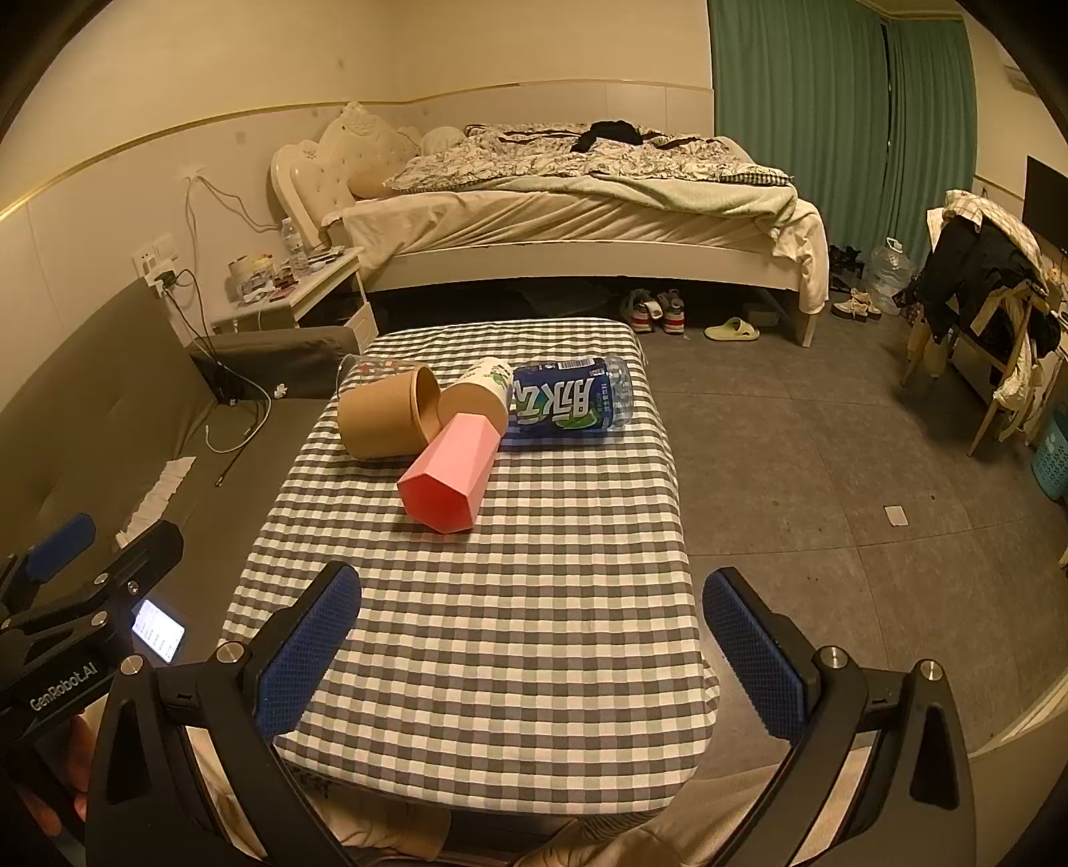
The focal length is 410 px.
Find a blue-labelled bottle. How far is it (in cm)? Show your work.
Position in the image: (576, 395)
Opposite edges: (512, 401), (632, 395)
Size in pixels = √((632 - 512)² + (401 - 395)²) = 120 px
True size ≈ 11.3 cm
Depth = focal length × true size / size in pixels = 410 × 11.3 / 120 = 38.6 cm
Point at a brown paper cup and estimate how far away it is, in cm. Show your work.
Position in the image: (387, 417)
Opposite edges: (380, 380), (402, 455)
Size in pixels = √((402 - 380)² + (455 - 380)²) = 78 px
True size ≈ 7.4 cm
Depth = focal length × true size / size in pixels = 410 × 7.4 / 78 = 38.9 cm
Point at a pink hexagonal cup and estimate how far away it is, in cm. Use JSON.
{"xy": [442, 489], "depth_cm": 30.3}
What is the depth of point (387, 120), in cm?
185.8
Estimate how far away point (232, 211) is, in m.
0.984
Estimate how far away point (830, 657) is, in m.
0.061
